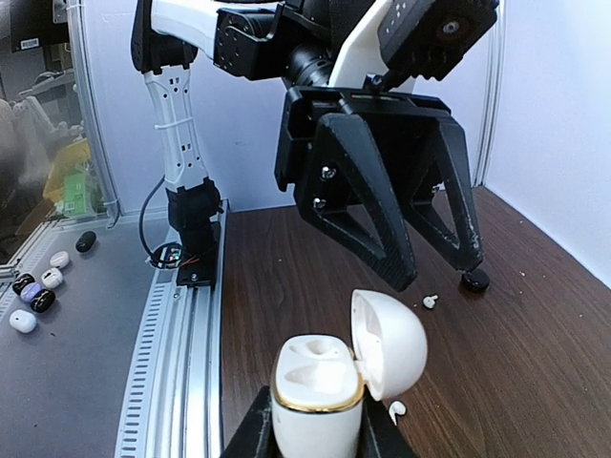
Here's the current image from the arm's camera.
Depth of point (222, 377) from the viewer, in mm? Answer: I'd estimate 365 millimeters.
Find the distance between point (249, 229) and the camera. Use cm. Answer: 66.7 centimeters.
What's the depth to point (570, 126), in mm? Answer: About 521 millimeters.
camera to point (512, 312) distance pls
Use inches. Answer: 16.9 inches or so.
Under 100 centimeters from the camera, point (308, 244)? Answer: yep
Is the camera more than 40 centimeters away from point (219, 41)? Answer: nope
